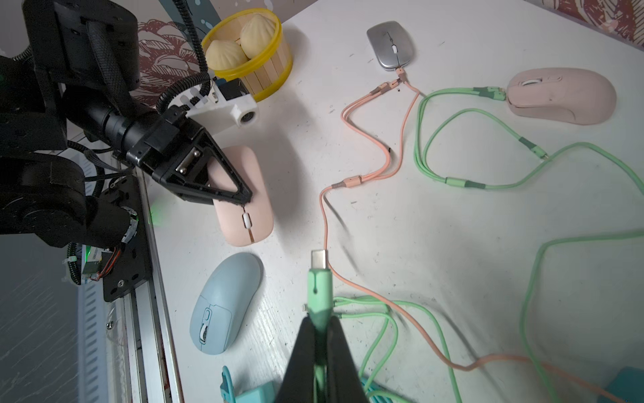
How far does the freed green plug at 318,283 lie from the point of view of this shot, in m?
It's roughly 0.09 m from the lens.

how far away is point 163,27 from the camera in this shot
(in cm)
It's roughly 46 cm from the lens.

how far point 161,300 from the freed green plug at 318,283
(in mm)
Around 330 mm.

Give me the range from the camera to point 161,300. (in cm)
31 cm from the camera.

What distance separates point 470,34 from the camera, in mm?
Close to 371 mm.

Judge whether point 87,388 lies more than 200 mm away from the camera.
yes

